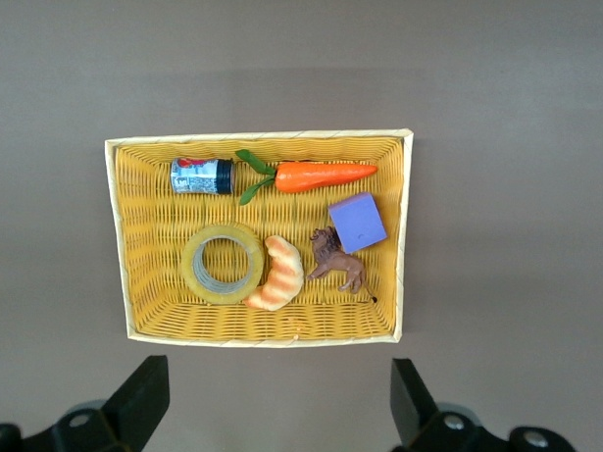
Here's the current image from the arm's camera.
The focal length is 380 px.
The surface at (x=162, y=39) sits 52 cm from the camera.
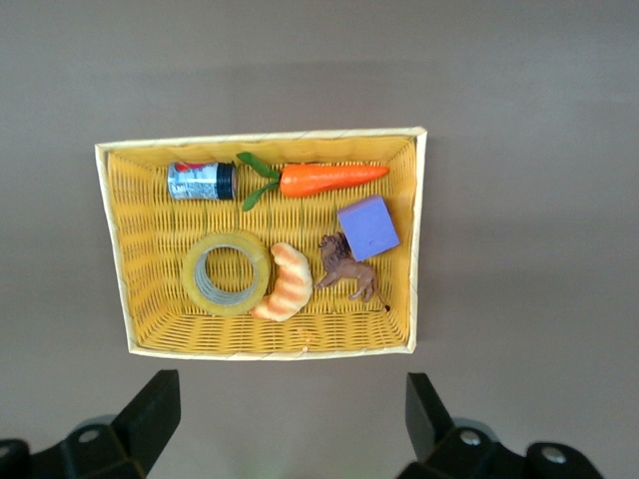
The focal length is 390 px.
The surface at (x=574, y=48) sits 49 cm from the camera.
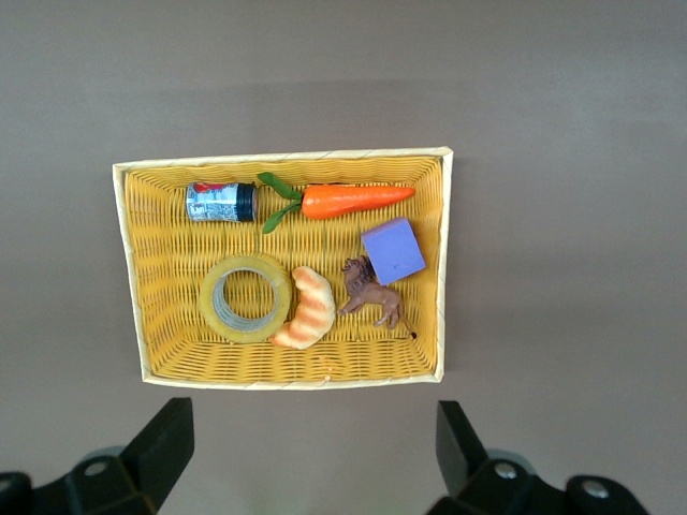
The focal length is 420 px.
The surface at (x=90, y=226) sits 55 cm from the camera.
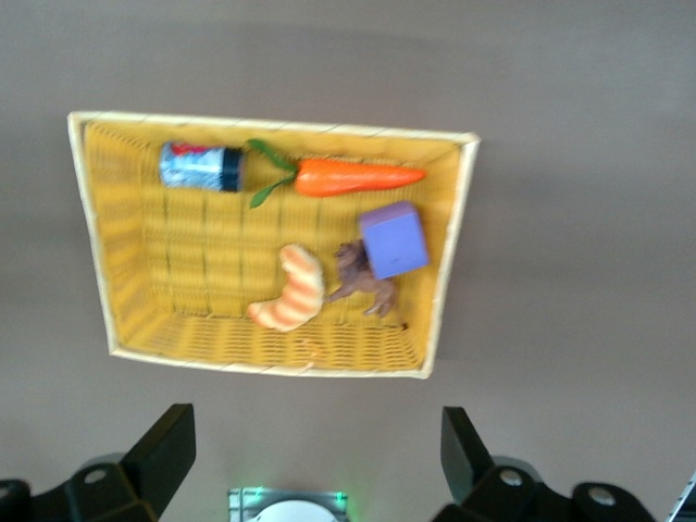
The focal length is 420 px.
The surface at (x=286, y=486) sits 66 cm from the camera.
